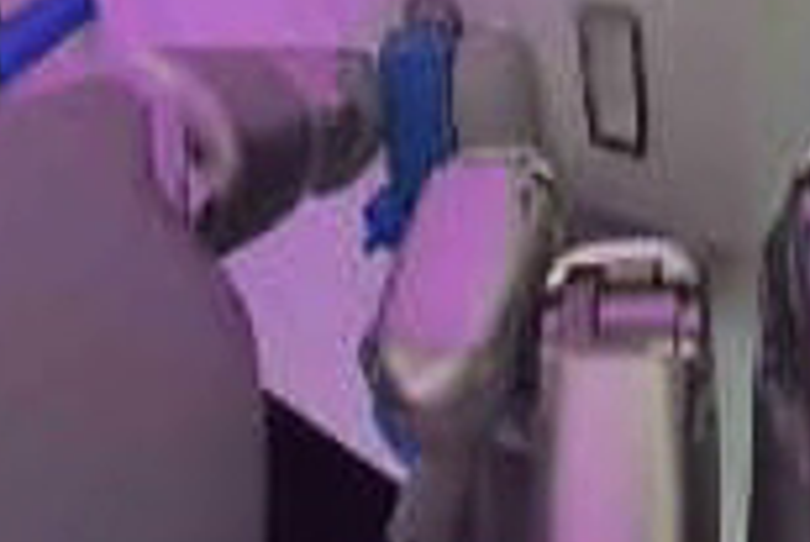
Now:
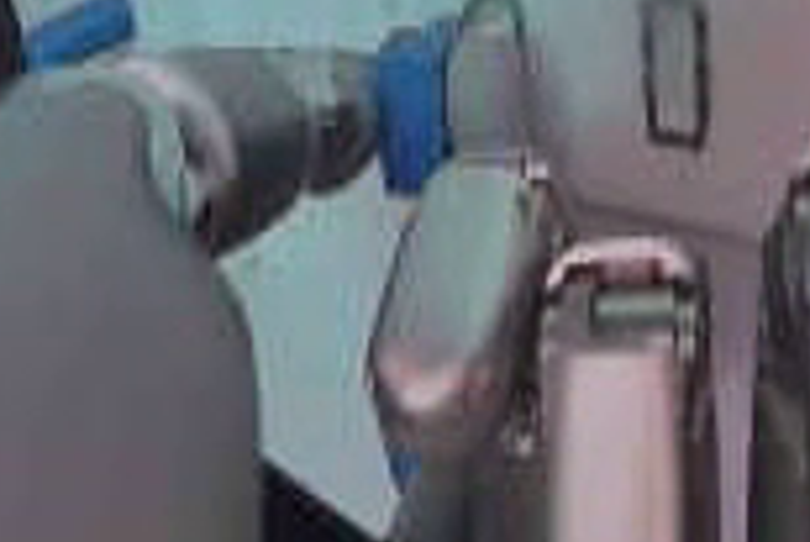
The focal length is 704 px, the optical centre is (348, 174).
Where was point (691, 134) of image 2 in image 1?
[633, 140]
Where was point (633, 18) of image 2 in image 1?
[571, 25]
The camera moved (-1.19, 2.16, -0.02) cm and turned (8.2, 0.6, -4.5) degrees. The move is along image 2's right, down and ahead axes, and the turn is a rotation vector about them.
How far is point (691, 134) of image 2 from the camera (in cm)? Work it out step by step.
In image 1: (633, 140)
Lens distortion: too large to triangulate
Depth ≈ 11.7 cm
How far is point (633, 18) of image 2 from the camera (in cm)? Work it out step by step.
In image 1: (571, 25)
Lens distortion: too large to triangulate
Depth ≈ 11.8 cm
